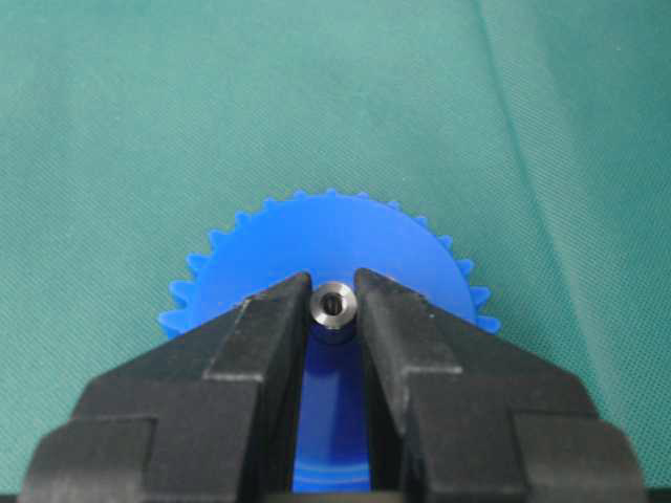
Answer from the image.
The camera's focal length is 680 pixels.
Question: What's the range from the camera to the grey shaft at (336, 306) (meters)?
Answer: Around 0.164 m

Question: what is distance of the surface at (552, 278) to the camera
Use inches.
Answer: Around 8.3 in

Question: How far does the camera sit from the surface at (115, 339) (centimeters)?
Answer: Around 19.7 cm

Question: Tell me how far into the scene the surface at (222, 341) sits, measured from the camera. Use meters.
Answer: Around 0.105 m

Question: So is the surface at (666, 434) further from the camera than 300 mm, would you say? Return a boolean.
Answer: False

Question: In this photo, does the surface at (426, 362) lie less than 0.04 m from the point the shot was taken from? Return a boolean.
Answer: False

